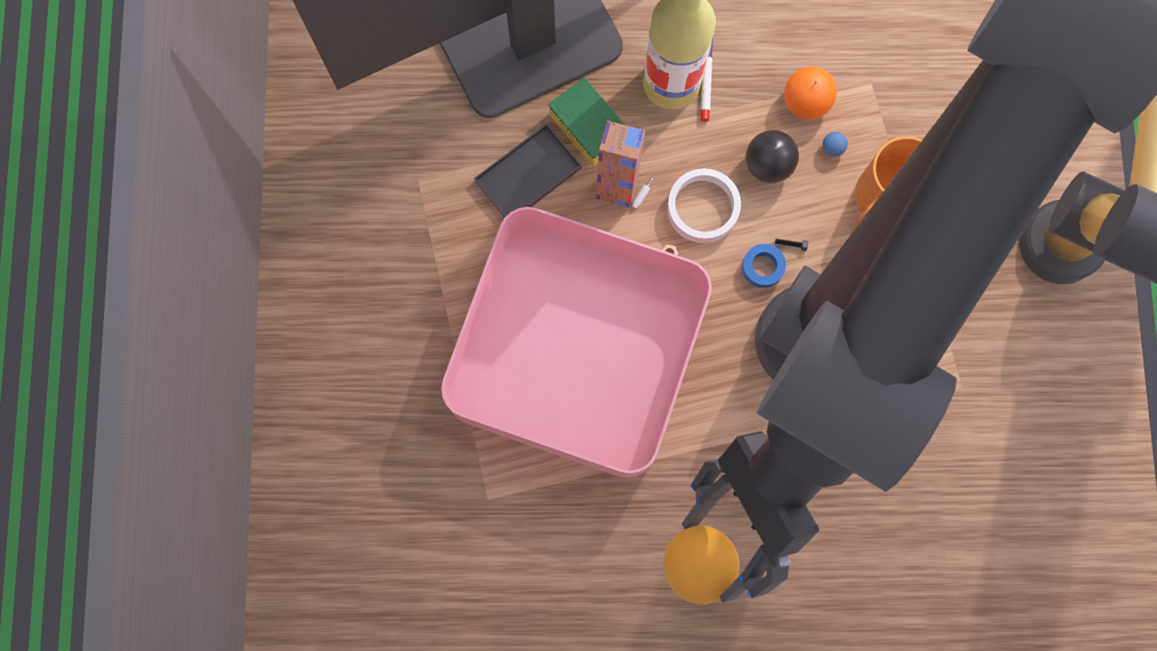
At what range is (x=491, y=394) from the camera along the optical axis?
1543 mm

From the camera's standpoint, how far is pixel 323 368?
5.093 ft

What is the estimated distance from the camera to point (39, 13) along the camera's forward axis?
8.069 ft

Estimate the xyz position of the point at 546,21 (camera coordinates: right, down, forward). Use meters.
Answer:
(-0.041, -0.385, 1.550)

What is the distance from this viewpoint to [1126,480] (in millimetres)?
1526

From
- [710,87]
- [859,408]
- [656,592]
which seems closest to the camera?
[859,408]

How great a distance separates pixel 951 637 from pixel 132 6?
1.16 meters

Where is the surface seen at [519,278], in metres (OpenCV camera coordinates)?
(-0.076, -0.061, 1.572)

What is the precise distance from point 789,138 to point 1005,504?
0.53 m

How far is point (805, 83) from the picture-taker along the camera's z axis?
156.3 cm

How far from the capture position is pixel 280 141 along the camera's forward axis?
1.61 metres

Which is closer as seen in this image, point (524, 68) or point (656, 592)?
point (656, 592)

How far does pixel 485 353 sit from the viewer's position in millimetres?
1553

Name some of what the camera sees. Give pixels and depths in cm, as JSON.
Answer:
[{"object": "ball", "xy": [772, 156], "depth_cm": 153.9}, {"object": "tray", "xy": [528, 172], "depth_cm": 160.0}]

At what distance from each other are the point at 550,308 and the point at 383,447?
27.3 centimetres

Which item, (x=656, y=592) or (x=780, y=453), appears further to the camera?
(x=656, y=592)

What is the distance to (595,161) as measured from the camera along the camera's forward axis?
5.210 feet

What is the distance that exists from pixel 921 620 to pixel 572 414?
19.46 inches
